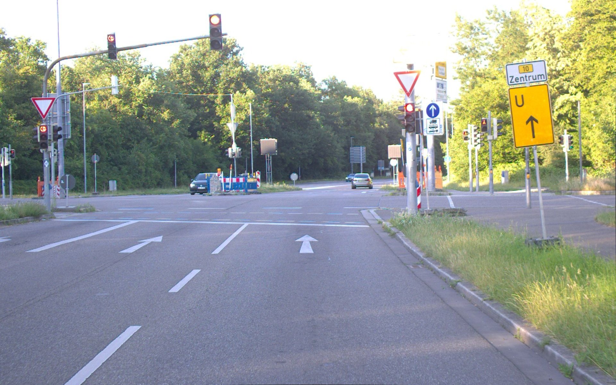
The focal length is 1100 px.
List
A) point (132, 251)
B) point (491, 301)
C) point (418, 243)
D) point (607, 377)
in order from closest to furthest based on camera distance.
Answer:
1. point (607, 377)
2. point (491, 301)
3. point (132, 251)
4. point (418, 243)

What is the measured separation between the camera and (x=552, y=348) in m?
8.84

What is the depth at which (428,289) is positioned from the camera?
45.2 feet

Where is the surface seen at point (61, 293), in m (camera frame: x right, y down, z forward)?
(-2.97, 1.26, 13.39)

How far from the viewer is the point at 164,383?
771 cm

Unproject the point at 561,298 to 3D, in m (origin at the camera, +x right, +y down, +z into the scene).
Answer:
(2.35, 1.00, 10.11)

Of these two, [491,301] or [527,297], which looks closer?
[527,297]

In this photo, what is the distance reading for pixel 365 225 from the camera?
27.8m

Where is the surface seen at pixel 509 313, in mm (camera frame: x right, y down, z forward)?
(2044, 1249, 11060)

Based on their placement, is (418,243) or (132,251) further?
(418,243)

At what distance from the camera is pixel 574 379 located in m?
7.85

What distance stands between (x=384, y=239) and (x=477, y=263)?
28.9 feet

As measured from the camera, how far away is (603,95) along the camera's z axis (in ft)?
255

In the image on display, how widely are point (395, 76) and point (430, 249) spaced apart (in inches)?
452

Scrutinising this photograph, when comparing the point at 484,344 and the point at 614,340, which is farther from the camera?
the point at 484,344

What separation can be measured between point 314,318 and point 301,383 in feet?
11.0

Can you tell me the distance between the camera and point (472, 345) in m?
9.47

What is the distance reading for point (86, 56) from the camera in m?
36.9

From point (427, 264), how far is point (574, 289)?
21.2 feet

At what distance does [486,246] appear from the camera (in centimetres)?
1646

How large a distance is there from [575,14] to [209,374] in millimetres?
72760

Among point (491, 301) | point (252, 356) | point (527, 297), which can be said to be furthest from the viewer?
point (491, 301)

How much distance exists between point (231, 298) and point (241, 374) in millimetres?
4872
